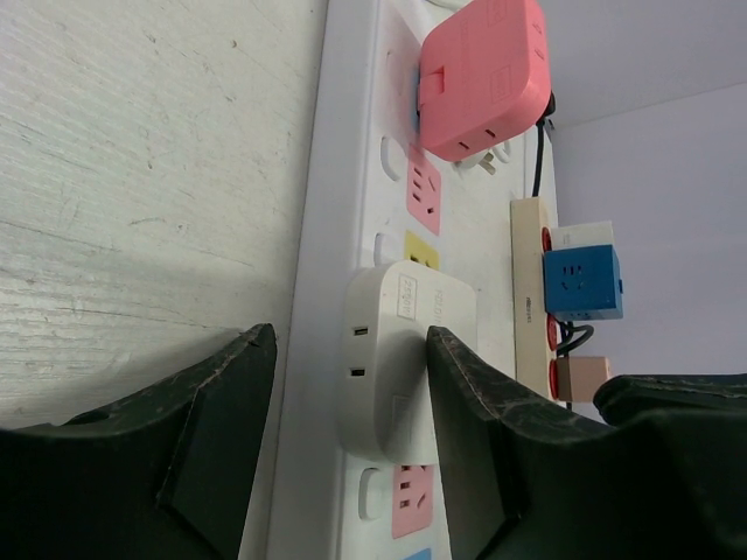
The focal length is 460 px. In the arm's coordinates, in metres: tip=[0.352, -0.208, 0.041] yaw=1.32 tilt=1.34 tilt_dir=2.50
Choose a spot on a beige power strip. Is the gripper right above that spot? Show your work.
Beige power strip: at (535, 331)
Spot straight below the gripper: (348, 335)
Gap right in the image ~ 0.323 m
Gap up in the image ~ 0.038 m
Image right, in the arm's axes = (cos(yaw), sin(yaw)) = (cos(1.32), sin(1.32)) = (0.248, 0.969)
Image up, in the arm's axes = (-sin(yaw), cos(yaw)) = (-0.969, 0.248)
Move = gap right * image right + gap up * image up = 0.323 * (0.248, 0.969) + 0.038 * (-0.969, 0.248) = (0.043, 0.322) m
Target = tip + move = (0.352, -0.208) + (0.043, 0.322) = (0.395, 0.114) m
Length of the move = sqrt(0.043**2 + 0.322**2) = 0.325 m
Lined up (within 0.02 m)? 0.325 >= 0.02, so no
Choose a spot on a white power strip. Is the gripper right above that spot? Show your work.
White power strip: at (358, 221)
Spot straight below the gripper: (348, 335)
Gap right in the image ~ 0.007 m
Gap up in the image ~ 0.042 m
Image right, in the arm's axes = (cos(yaw), sin(yaw)) = (cos(1.32), sin(1.32)) = (0.248, 0.969)
Image up, in the arm's axes = (-sin(yaw), cos(yaw)) = (-0.969, 0.248)
Move = gap right * image right + gap up * image up = 0.007 * (0.248, 0.969) + 0.042 * (-0.969, 0.248) = (-0.039, 0.017) m
Target = tip + move = (0.352, -0.208) + (-0.039, 0.017) = (0.313, -0.191) m
Length of the move = sqrt((-0.039)**2 + 0.017**2) = 0.043 m
Lined up (within 0.02 m)? 0.043 >= 0.02, so no
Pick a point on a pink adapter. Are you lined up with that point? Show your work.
Pink adapter: at (483, 90)
Spot straight below the gripper: (348, 335)
Gap right in the image ~ 0.033 m
Gap up in the image ~ 0.097 m
Image right, in the arm's axes = (cos(yaw), sin(yaw)) = (cos(1.32), sin(1.32)) = (0.248, 0.969)
Image up, in the arm's axes = (-sin(yaw), cos(yaw)) = (-0.969, 0.248)
Move = gap right * image right + gap up * image up = 0.033 * (0.248, 0.969) + 0.097 * (-0.969, 0.248) = (-0.086, 0.056) m
Target = tip + move = (0.352, -0.208) + (-0.086, 0.056) = (0.266, -0.152) m
Length of the move = sqrt((-0.086)**2 + 0.056**2) = 0.103 m
Lined up (within 0.02 m)? 0.103 >= 0.02, so no
